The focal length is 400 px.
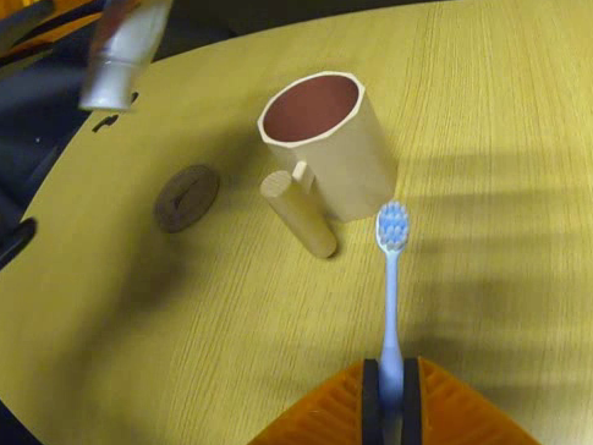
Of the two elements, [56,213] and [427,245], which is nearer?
[427,245]

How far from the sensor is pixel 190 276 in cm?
35.2

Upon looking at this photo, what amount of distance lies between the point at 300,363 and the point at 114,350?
0.21 meters

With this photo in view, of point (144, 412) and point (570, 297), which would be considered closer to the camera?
point (570, 297)

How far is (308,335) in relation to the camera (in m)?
0.27

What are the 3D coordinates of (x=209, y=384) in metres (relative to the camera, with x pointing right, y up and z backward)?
(-0.075, -0.144, -0.284)

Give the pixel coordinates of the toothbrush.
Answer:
(391,295)

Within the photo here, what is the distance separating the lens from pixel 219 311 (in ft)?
1.04

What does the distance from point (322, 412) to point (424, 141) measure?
0.898ft

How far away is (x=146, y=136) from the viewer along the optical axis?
1.782ft

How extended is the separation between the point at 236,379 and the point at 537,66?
418mm

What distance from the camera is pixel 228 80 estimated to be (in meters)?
0.53

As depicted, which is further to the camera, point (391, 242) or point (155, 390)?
point (155, 390)

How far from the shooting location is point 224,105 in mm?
491

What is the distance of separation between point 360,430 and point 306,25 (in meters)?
0.60

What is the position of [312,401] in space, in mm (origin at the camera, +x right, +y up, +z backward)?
(2, -64, -113)

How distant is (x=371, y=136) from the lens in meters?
0.25

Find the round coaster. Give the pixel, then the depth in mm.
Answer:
(186, 198), 413 mm

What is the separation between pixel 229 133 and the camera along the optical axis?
447 millimetres

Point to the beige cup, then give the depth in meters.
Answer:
(323, 142), 0.236 meters
